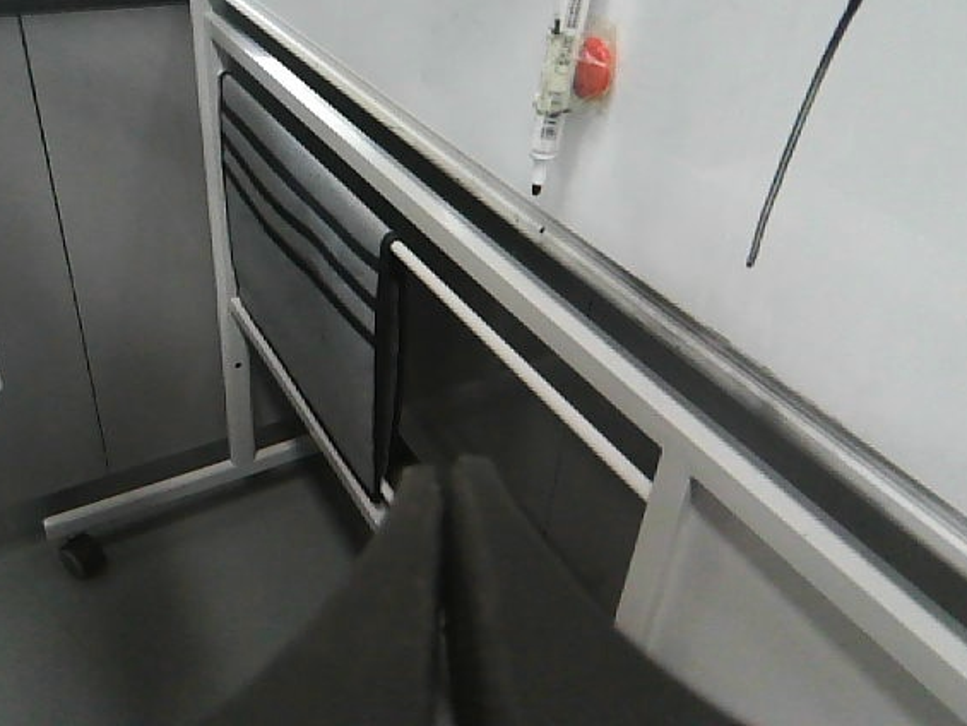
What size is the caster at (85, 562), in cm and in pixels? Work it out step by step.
Real size ≈ 7.0 cm
Endpoints: (72, 536), (93, 578)
Size in the image = √((93 - 72)² + (578 - 536)²) = 47 px
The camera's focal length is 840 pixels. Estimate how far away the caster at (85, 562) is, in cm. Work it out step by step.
Depth = focal length × real size / size in the image = 840 × 7.0 / 47 = 125.1 cm
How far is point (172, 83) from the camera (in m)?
1.001
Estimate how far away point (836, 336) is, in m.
0.314
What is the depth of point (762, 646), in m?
0.399
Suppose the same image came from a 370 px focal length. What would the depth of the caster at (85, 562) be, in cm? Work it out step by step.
Depth = focal length × real size / size in the image = 370 × 7.0 / 47 = 55.1 cm
